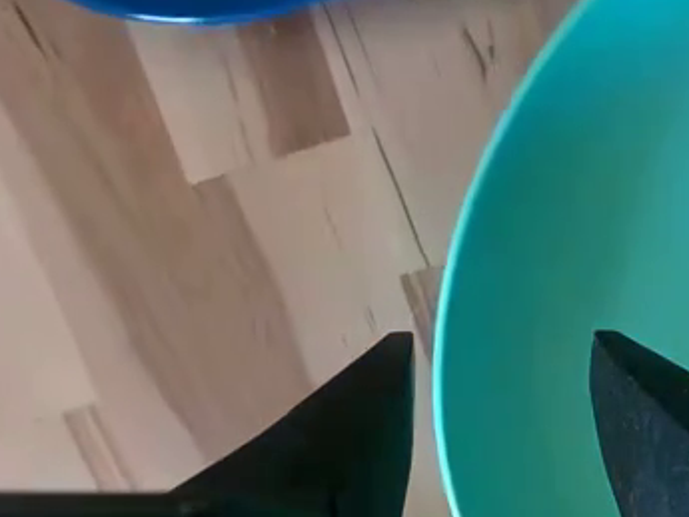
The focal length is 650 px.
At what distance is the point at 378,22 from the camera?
169 mm

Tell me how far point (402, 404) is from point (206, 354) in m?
0.115

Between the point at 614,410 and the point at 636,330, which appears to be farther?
the point at 636,330

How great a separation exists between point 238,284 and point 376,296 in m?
0.038

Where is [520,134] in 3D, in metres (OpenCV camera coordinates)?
(0.039, -0.027, 0.139)

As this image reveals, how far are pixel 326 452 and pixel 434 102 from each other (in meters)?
0.125

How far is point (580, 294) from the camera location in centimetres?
17.4

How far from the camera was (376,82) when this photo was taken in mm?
173

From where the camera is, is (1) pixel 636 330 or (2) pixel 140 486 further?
(2) pixel 140 486

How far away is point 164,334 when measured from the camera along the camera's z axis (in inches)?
7.52

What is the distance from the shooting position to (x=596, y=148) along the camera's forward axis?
0.519 ft

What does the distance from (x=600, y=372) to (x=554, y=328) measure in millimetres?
82

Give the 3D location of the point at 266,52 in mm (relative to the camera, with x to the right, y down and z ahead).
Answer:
(-20, -54, 173)

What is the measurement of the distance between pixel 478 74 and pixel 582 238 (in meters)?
0.052

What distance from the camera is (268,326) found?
0.188 metres

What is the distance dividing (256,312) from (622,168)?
4.26 inches

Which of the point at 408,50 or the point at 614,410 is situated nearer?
the point at 614,410

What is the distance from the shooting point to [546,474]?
17.4 centimetres

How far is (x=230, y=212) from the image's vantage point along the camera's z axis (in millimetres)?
183

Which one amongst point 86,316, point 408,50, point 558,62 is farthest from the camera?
point 86,316

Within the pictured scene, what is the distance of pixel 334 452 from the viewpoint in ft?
0.218

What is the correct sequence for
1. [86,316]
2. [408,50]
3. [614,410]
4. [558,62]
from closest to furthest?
[614,410] < [558,62] < [408,50] < [86,316]

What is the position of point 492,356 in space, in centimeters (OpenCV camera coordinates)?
(3.7, 2.5, 16.1)
